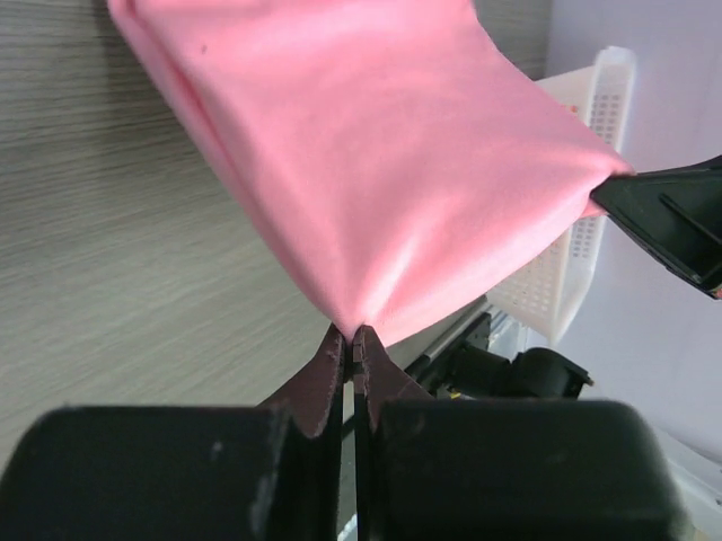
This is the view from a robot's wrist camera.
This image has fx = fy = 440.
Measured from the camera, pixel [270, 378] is 317 mm away.
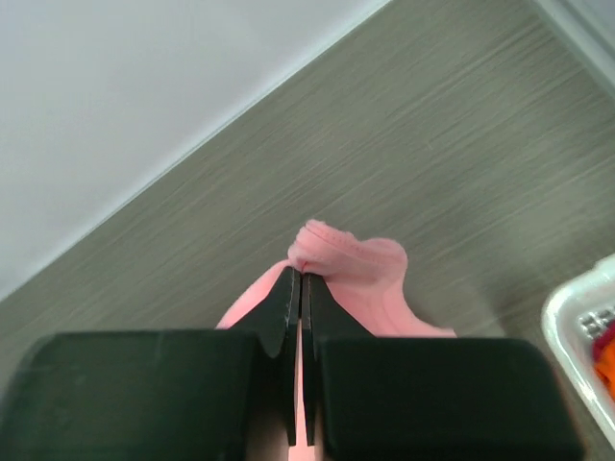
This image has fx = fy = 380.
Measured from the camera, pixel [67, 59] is 398 mm away.
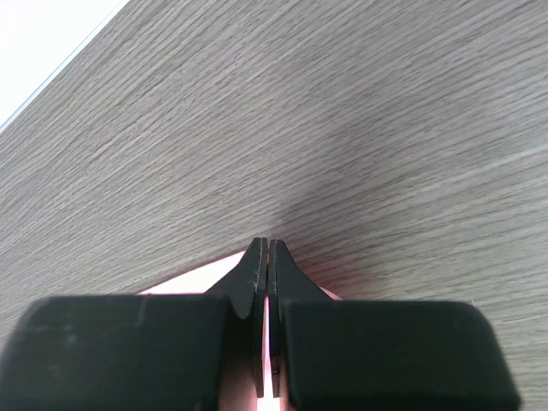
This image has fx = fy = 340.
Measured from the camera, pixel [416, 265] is 139 mm away.
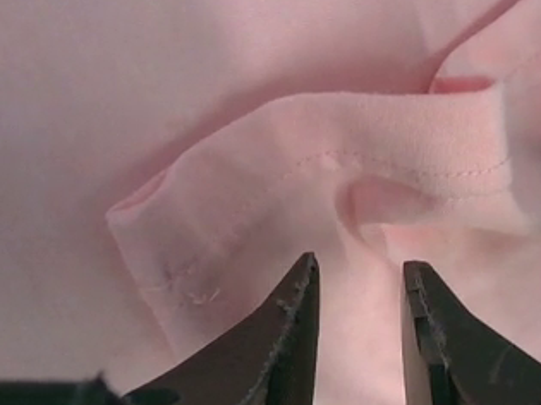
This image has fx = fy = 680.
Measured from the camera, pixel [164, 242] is 141 mm away.
